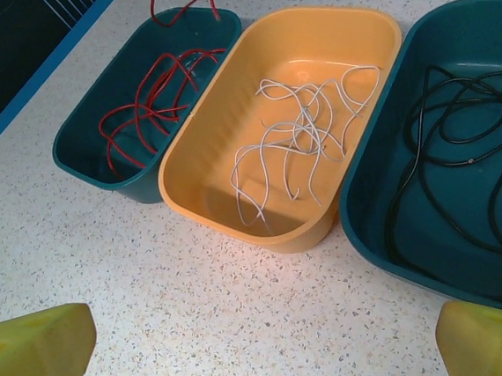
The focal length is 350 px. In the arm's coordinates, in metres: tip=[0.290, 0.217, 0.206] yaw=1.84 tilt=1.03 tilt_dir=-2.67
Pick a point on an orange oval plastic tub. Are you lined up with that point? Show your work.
Orange oval plastic tub: at (188, 197)
Where the gripper would land if lowered straight down: (347, 367)
Gap right in the picture ≈ -0.129 m
Gap up in the picture ≈ 0.149 m
Picture right, in the arm's axes = (cos(yaw), sin(yaw)) = (cos(1.84), sin(1.84)) = (-0.266, 0.964)
Picture up, in the arm's axes = (-sin(yaw), cos(yaw)) = (-0.964, -0.266)
Move = gap right × picture right + gap up × picture up = -0.129 × (-0.266, 0.964) + 0.149 × (-0.964, -0.266) = (-0.109, -0.164) m
Goal = tip + move = (0.290, 0.217) + (-0.109, -0.164) = (0.181, 0.053) m
Distance to move = √((-0.109)² + (-0.164)²) = 0.197 m
Lined up (within 0.02 m)? 0.197 ≥ 0.02, so no
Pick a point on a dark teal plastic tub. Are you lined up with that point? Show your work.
Dark teal plastic tub: at (91, 168)
Where the gripper would land if lowered straight down: (347, 367)
Gap right in the picture ≈ -0.272 m
Gap up in the picture ≈ 0.219 m
Picture right, in the arm's axes = (cos(yaw), sin(yaw)) = (cos(1.84), sin(1.84)) = (-0.266, 0.964)
Picture up, in the arm's axes = (-sin(yaw), cos(yaw)) = (-0.964, -0.266)
Move = gap right × picture right + gap up × picture up = -0.272 × (-0.266, 0.964) + 0.219 × (-0.964, -0.266) = (-0.139, -0.320) m
Goal = tip + move = (0.290, 0.217) + (-0.139, -0.320) = (0.151, -0.103) m
Distance to move = √((-0.139)² + (-0.320)²) = 0.349 m
Lined up (within 0.02 m)? 0.349 ≥ 0.02, so no
